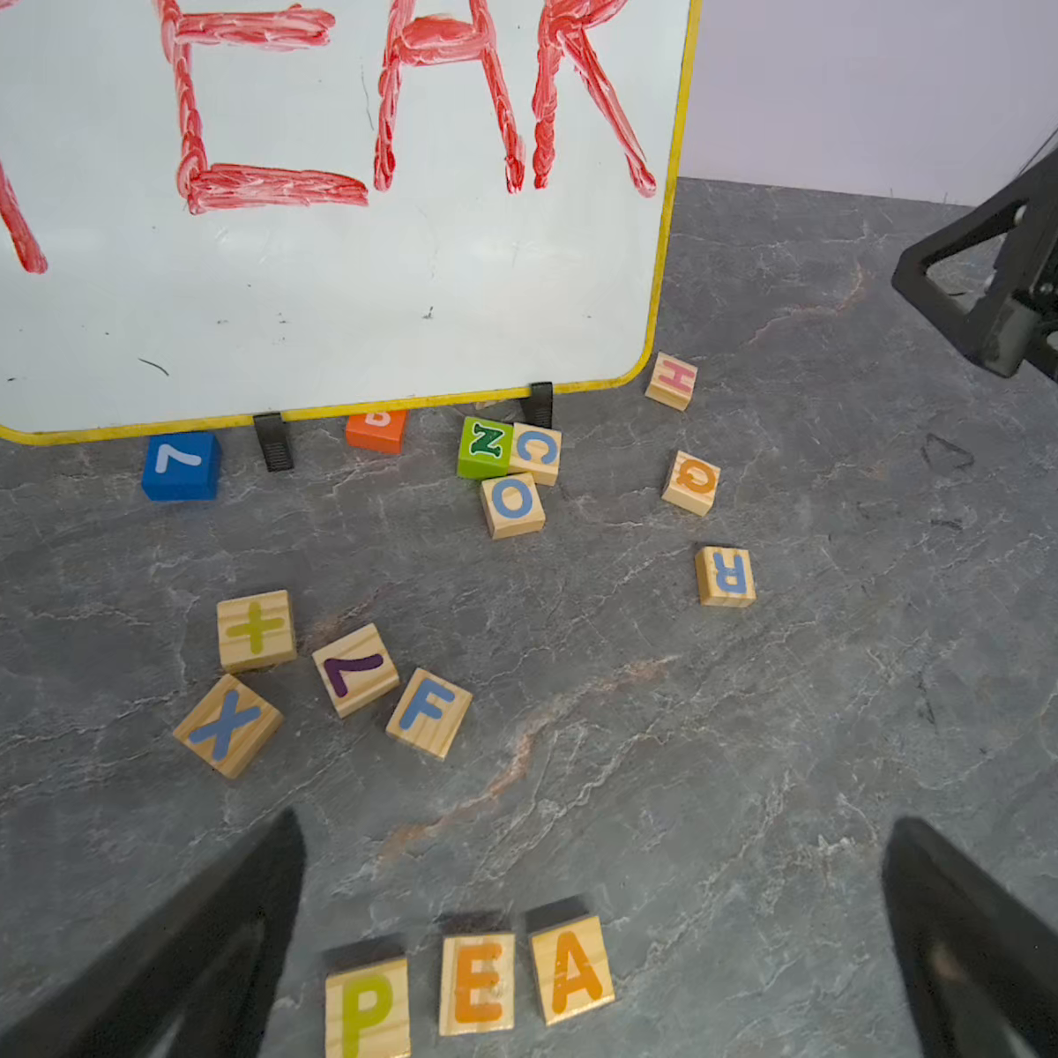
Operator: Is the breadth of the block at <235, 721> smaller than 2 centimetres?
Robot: no
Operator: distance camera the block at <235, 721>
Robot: 25.6 centimetres
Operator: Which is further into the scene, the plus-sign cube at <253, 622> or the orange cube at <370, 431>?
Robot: the orange cube
